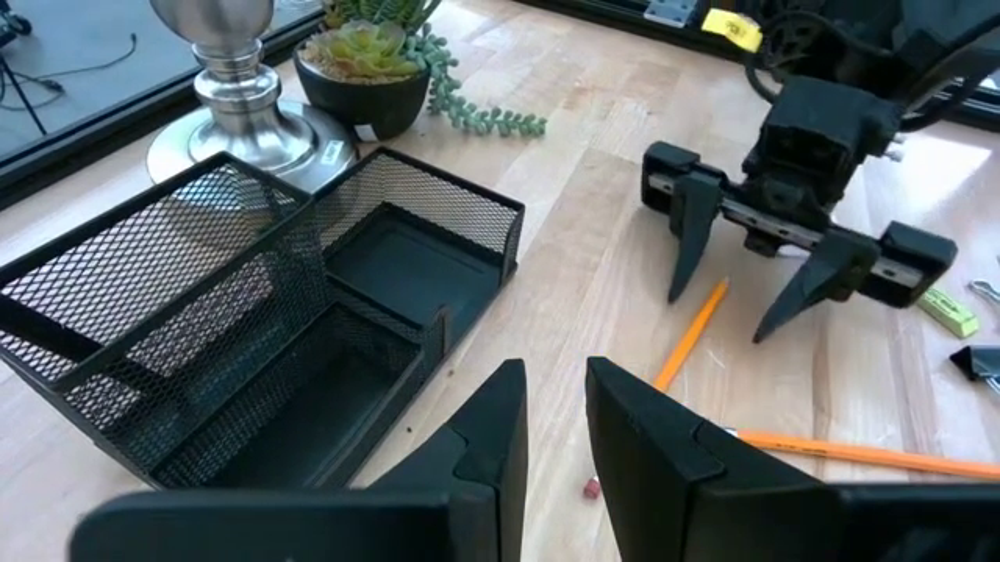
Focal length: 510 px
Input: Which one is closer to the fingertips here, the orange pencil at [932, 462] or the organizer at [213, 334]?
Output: The organizer
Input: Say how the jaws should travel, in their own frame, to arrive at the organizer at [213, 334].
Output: Left 0.122 m, then down 0.028 m, then forward 0.078 m
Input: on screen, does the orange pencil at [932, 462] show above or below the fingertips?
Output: Below
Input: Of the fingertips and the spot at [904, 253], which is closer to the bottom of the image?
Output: The fingertips
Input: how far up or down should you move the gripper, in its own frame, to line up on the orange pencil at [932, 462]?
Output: Down 0.120 m
